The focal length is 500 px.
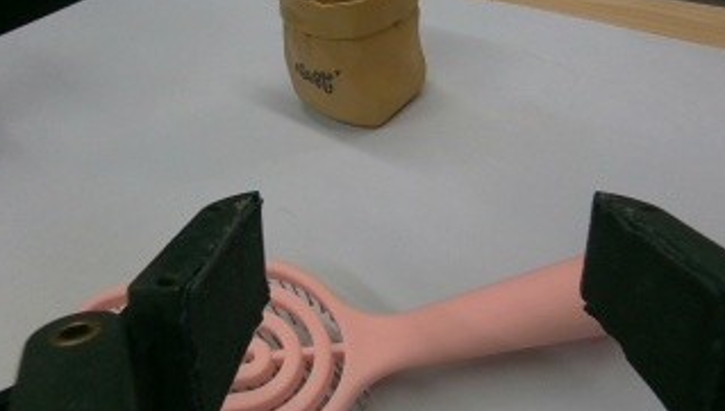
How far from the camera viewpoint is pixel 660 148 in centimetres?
23.7

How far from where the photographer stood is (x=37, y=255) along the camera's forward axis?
26.3 centimetres

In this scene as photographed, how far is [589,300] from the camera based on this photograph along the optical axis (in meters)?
0.095

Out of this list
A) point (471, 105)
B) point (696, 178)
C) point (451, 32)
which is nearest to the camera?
point (696, 178)

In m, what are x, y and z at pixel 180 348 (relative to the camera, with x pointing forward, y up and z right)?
(0.070, -0.020, -0.025)

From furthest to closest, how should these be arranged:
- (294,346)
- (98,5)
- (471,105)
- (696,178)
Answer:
1. (98,5)
2. (471,105)
3. (696,178)
4. (294,346)

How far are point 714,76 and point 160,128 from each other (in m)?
0.340

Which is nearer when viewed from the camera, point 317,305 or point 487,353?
point 487,353

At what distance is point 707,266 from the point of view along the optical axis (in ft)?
0.223

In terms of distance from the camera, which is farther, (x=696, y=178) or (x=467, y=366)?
(x=696, y=178)

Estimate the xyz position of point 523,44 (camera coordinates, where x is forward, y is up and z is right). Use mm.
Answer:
(328, 110, 110)

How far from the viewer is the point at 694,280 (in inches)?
2.68

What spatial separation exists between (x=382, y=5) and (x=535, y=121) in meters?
0.104

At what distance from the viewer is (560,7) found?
38.9cm

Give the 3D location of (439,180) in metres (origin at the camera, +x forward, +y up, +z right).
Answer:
(0.249, 0.013, 0.039)

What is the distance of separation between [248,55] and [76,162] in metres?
0.144

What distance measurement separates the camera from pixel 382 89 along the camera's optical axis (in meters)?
0.273

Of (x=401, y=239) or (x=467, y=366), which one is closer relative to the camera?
(x=467, y=366)

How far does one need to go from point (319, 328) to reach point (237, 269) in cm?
9.0

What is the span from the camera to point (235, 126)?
1.038 ft

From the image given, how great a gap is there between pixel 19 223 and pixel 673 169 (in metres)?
0.346

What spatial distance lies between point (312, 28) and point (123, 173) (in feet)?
0.479

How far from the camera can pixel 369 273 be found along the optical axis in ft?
0.710
